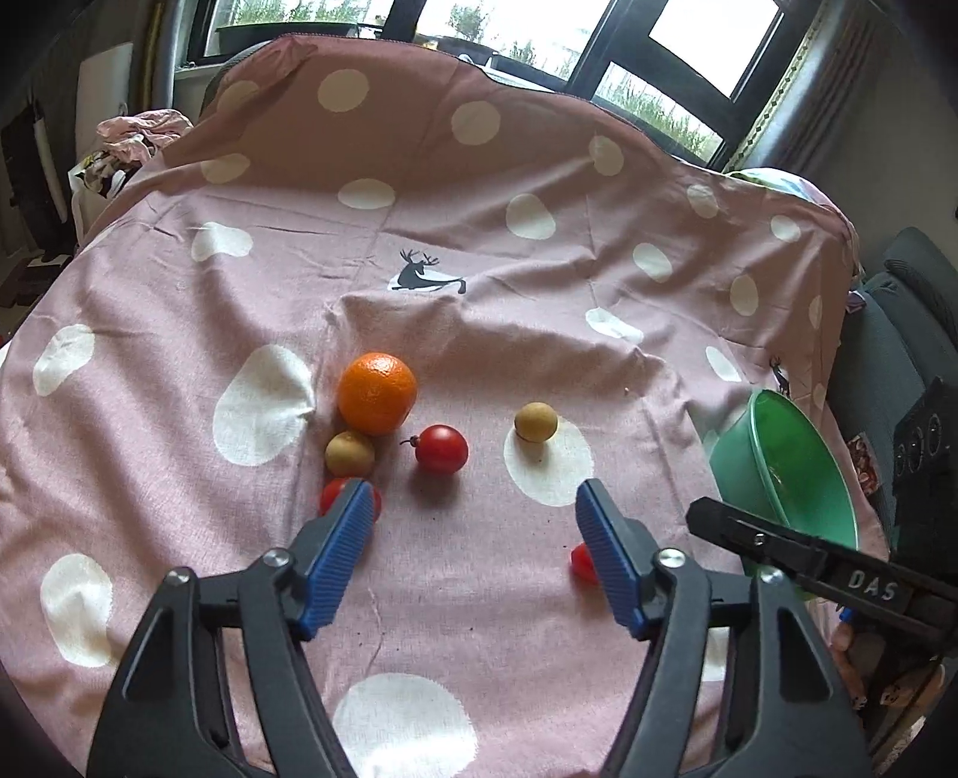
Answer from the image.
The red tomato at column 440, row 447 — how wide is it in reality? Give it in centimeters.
2.8 centimeters.
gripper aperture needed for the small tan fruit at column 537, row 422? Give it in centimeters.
2.8 centimeters.
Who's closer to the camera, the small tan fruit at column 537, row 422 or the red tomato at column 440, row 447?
The red tomato.
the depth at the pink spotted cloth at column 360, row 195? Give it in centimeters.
36.6 centimeters.
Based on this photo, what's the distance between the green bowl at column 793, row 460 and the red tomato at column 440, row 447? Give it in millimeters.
381 millimeters.
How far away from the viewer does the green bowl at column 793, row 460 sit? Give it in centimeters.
29.0 centimeters.
